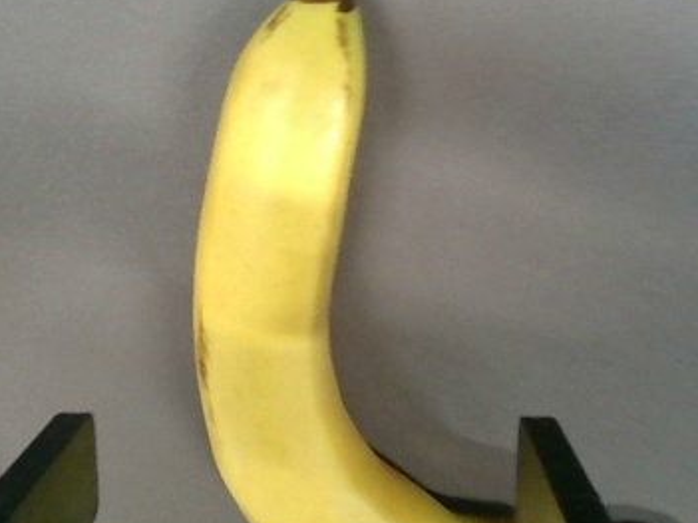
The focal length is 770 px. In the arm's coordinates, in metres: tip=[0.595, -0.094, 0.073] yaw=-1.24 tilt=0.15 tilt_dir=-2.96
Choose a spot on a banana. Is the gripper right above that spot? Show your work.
Banana: at (291, 305)
Spot straight below the gripper: (319, 365)
Error right in the picture ≈ -0.006 m
Error up in the picture ≈ 0.019 m
Picture right, in the arm's axes = (cos(yaw), sin(yaw)) = (cos(-1.24), sin(-1.24)) = (0.325, -0.946)
Picture up, in the arm's axes = (-sin(yaw), cos(yaw)) = (0.946, 0.325)
Move = error right × picture right + error up × picture up = -0.006 × (0.325, -0.946) + 0.019 × (0.946, 0.325) = (0.016, 0.012) m
Target = tip + move = (0.595, -0.094) + (0.016, 0.012) = (0.611, -0.082) m
Distance to move = √(0.016² + 0.012²) = 0.02000 m
Lined up (within 0.02 m)? 0.02000 ≥ 0.02, so no
